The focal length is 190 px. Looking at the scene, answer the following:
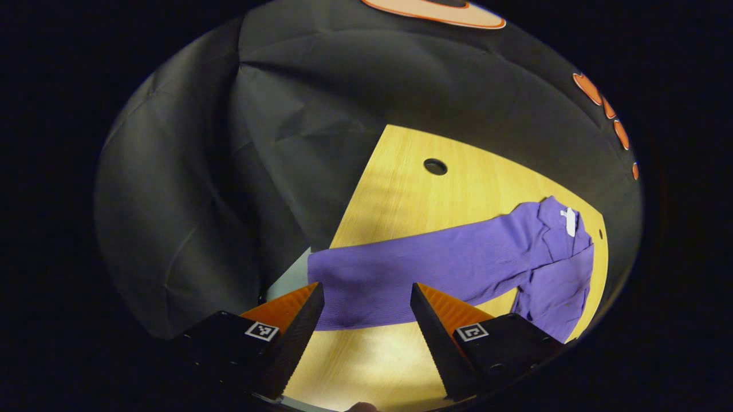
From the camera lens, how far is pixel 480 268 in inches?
9.04

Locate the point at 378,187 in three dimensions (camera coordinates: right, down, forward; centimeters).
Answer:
(2.0, -4.4, 31.7)

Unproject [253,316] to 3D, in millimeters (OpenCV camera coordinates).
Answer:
(-66, 71, 75)

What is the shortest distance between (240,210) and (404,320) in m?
0.520

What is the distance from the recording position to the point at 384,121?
0.462m

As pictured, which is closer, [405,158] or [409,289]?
[409,289]

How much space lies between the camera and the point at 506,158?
1.331 feet

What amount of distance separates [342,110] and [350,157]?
0.175 metres

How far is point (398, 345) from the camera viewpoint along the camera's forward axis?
0.170m

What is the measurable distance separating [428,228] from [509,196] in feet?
0.781

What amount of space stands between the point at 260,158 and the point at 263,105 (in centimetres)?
19.9

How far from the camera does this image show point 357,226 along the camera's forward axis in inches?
10.71

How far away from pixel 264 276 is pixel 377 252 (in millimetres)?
550

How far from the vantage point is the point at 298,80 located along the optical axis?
363 millimetres

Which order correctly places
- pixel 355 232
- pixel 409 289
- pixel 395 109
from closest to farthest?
pixel 409 289 → pixel 355 232 → pixel 395 109

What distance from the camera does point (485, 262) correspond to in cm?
23.5

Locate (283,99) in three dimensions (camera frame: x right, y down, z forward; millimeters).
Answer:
(-250, -374, 412)

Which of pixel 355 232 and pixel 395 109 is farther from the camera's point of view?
pixel 395 109

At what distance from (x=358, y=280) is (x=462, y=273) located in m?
0.152

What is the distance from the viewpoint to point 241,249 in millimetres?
428

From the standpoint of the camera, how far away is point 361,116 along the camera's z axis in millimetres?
467

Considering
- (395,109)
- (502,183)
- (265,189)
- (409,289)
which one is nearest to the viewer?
(409,289)

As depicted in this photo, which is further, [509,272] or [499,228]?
[499,228]
